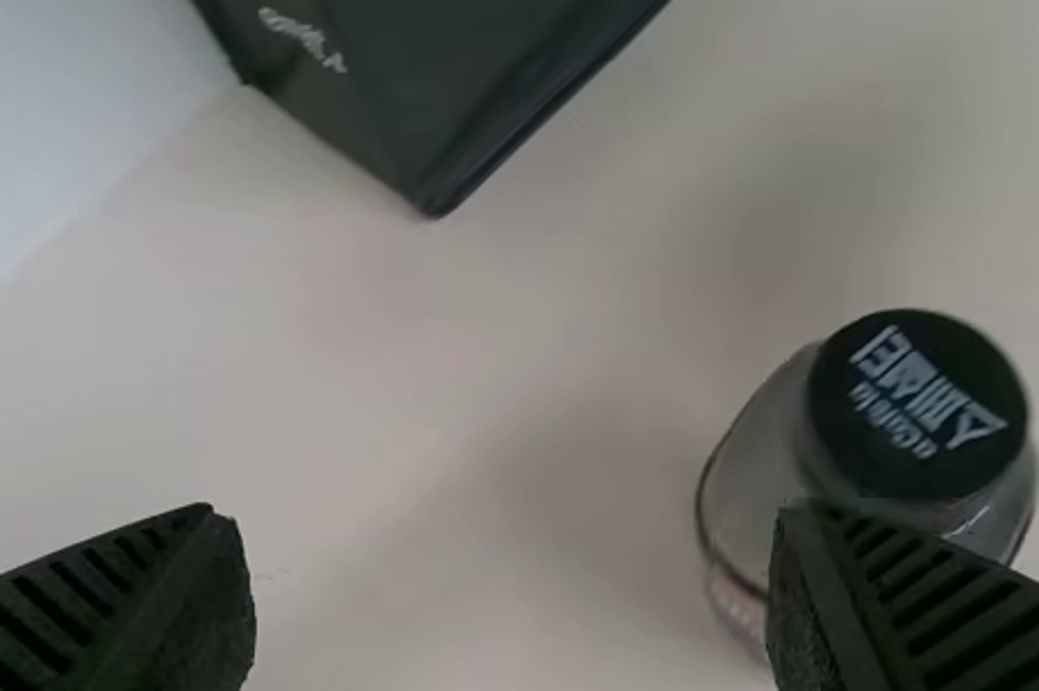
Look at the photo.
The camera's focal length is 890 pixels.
depth reading for the round black cap (inches) = 6.1
the round black cap_width (inches) = 1.4
